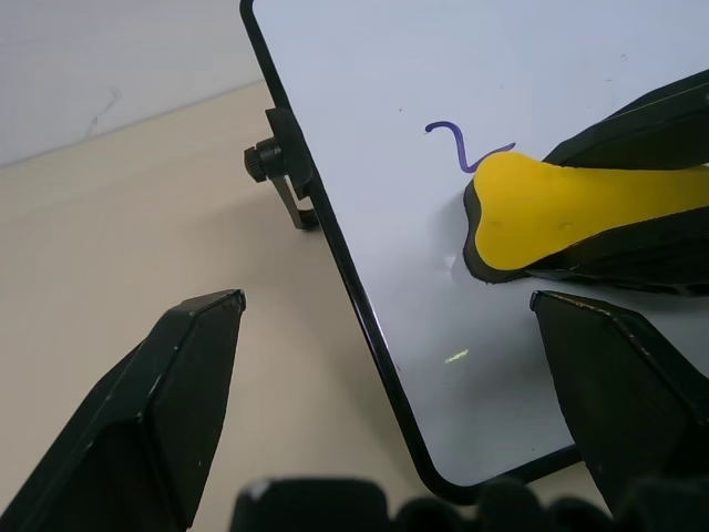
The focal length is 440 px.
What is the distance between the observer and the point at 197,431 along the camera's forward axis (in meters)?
0.07

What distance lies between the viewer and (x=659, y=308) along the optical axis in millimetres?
129

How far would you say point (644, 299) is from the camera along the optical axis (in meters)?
0.13

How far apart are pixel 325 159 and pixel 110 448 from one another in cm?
11.0

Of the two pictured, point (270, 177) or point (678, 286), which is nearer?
point (678, 286)

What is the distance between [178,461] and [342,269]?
79 mm

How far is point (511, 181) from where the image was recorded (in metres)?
0.12

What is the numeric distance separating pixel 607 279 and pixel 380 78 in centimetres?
9.9

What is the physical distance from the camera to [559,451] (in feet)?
0.38

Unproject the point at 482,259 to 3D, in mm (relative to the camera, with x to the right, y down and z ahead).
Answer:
(36, -2, 122)

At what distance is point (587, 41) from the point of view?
0.15m

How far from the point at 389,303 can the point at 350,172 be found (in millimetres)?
46

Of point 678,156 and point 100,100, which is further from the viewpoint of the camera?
point 100,100

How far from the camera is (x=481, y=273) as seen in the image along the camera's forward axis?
0.13 metres

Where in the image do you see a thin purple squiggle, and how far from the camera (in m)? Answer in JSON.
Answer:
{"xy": [459, 146], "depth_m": 0.145}

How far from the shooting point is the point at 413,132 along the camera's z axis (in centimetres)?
14.7

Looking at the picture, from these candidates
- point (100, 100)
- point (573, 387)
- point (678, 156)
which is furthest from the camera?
point (100, 100)

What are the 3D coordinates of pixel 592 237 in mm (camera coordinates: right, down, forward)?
(63, -8, 115)

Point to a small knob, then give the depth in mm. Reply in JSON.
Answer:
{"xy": [258, 163], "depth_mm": 144}
